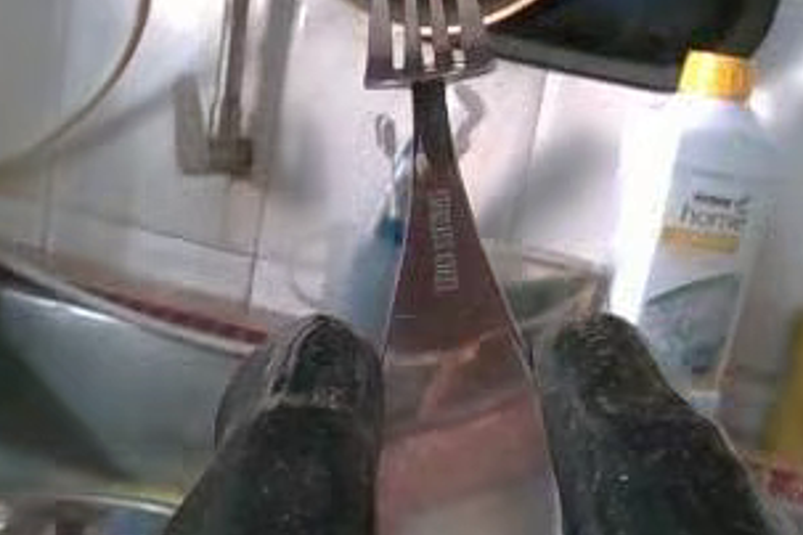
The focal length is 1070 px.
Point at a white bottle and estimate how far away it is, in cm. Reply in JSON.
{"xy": [698, 165], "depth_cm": 57.0}
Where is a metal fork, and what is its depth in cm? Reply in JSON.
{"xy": [467, 493], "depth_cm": 9.3}
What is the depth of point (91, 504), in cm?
35.9
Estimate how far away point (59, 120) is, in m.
0.827
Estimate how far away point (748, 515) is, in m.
0.067
